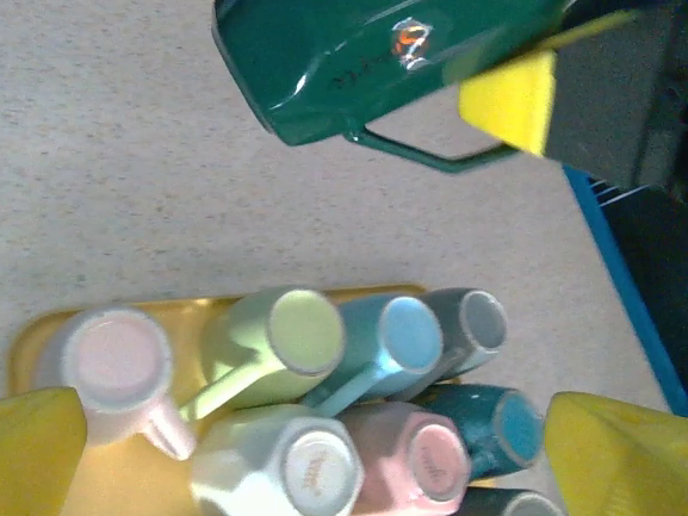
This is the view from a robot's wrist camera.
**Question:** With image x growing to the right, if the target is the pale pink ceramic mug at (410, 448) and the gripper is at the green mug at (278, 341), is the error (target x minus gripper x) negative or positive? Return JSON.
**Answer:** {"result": "positive"}

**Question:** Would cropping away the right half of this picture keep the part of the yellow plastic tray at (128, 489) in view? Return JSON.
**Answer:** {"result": "yes"}

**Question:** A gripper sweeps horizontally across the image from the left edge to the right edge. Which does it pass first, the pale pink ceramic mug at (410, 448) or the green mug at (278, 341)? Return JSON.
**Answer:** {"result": "the green mug"}

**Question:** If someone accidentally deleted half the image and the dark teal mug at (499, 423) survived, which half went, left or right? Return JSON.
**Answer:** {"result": "left"}

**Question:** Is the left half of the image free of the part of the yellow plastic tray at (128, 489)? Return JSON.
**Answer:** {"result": "no"}

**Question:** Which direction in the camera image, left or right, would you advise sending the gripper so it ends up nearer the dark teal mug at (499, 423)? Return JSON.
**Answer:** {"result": "right"}

